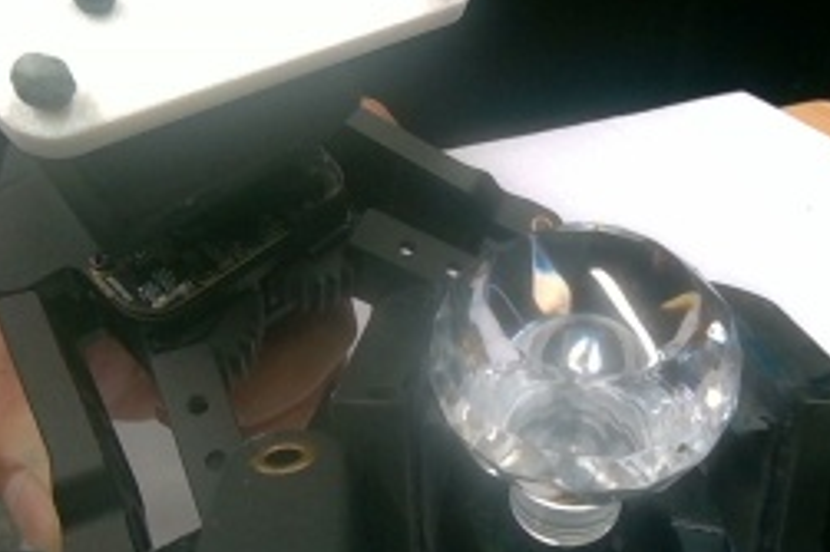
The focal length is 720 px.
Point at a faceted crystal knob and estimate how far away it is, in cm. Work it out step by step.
Position in the image: (583, 345)
Endpoints: (471, 449), (703, 280)
Apparent size = sqrt((703 - 471)**2 + (449 - 280)**2) = 287 px
Real size ~ 3.3 cm
Distance from the camera = focal length * real size / apparent size = 720 * 3.3 / 287 = 8.3 cm
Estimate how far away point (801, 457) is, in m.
0.075
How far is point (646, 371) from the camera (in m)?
0.076
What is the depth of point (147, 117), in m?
0.081
